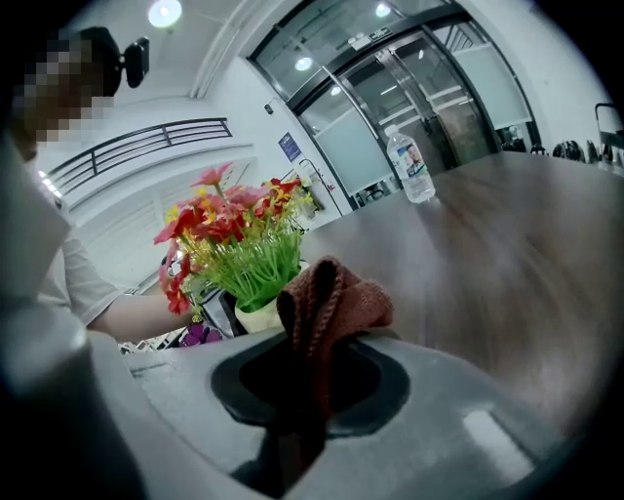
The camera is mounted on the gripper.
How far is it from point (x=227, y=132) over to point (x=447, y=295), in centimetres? 371.7
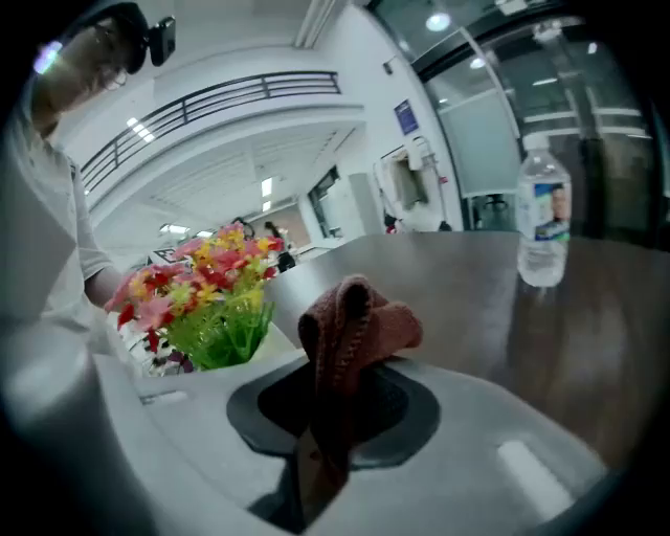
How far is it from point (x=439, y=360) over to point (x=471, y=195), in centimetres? 243.7
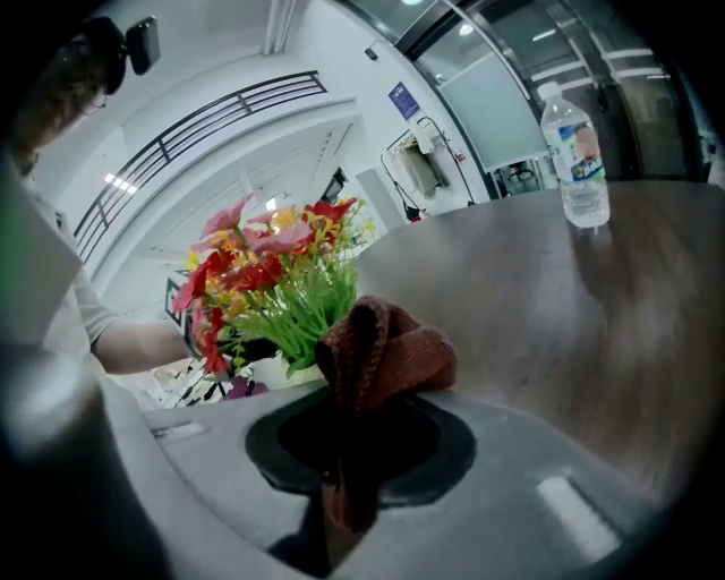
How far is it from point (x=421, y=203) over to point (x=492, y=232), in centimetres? 237.6
